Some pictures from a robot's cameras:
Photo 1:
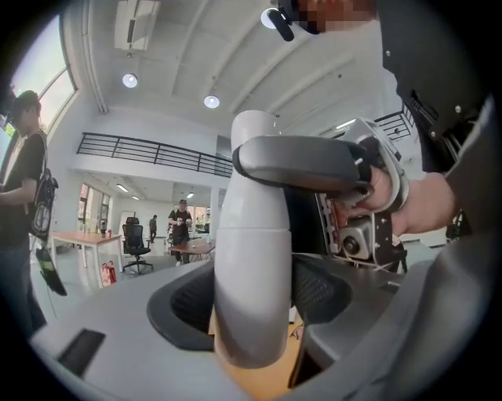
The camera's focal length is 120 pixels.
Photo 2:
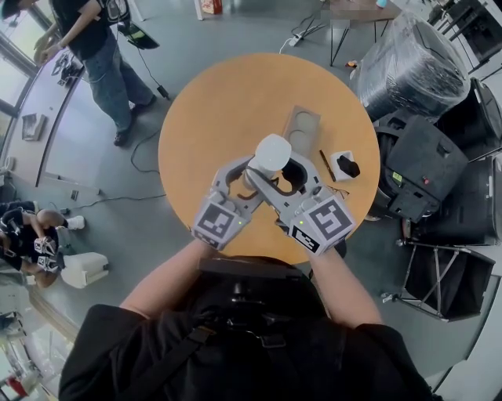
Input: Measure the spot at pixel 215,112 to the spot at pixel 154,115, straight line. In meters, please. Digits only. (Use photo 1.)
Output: 3.61
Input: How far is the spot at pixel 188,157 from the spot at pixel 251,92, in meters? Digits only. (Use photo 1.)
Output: 5.19
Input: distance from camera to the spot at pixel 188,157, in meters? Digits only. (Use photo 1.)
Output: 5.57
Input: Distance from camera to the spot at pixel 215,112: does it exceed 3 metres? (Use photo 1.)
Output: yep
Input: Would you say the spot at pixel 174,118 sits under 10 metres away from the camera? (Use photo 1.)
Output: yep
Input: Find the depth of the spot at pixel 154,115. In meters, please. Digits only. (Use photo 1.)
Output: 4.42
